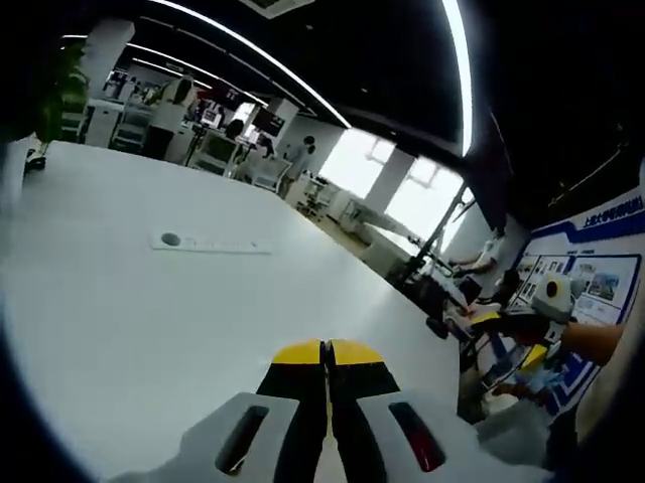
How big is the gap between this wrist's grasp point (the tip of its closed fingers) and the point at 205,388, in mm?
161

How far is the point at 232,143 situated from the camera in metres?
2.005

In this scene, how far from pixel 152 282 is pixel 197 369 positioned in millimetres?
145

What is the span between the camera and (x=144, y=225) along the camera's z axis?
29.9cm

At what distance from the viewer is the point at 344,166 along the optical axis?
17.888ft

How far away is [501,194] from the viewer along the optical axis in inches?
32.69

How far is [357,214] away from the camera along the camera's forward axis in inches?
202.32

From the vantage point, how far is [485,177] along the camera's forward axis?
71.6 cm

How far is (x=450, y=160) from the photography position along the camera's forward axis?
4050 millimetres

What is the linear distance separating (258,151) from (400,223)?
3.426 metres

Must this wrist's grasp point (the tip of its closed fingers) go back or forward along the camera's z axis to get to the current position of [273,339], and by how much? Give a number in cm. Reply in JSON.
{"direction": "forward", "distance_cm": 15.3}

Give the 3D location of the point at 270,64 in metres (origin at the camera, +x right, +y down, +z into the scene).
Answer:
(-1.332, -4.212, 3.633)

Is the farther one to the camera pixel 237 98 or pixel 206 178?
pixel 237 98

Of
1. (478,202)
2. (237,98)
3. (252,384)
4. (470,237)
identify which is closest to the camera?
(252,384)

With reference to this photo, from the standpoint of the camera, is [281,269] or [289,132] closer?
[281,269]

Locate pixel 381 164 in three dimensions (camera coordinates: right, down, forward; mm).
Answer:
(1385, -1946, 5007)

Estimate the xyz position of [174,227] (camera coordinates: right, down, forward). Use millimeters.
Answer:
(-316, -28, 361)

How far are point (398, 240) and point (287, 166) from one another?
191.3 centimetres

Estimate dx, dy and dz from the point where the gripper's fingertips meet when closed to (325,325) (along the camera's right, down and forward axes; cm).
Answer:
(0.0, 10.5, 24.9)

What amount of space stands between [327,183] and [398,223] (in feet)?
6.307

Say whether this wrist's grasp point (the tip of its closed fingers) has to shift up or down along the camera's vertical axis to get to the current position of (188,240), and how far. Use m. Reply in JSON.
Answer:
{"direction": "up", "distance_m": 0.052}

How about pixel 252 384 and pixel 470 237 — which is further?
pixel 470 237

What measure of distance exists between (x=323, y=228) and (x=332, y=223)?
0.886m

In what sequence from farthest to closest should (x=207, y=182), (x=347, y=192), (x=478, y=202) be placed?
(x=347, y=192) > (x=478, y=202) > (x=207, y=182)

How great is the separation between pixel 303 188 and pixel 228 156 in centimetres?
233.8

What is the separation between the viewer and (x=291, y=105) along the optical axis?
5.497 m

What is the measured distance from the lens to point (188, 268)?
299 mm
